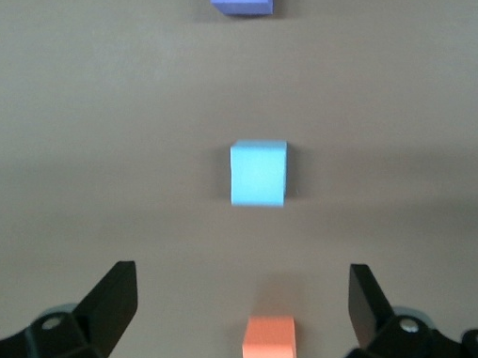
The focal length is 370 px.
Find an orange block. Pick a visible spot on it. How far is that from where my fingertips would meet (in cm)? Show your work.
Where the fingertips would meet: at (246, 272), depth ≈ 16.4 cm
Orange block: at (269, 342), depth ≈ 44.4 cm
Forward = object depth - fingertip depth = 44.4 - 16.4 = 28.0 cm
Right of the fingertips ≈ 1.0 cm
Down from the fingertips ≈ 19.0 cm
Straight-line distance = √(forward² + right² + down²) = √(28.0² + 1.0² + 19.0²) = 33.9 cm
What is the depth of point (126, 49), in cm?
44.9
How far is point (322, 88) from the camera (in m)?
0.439
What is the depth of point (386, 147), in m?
0.443
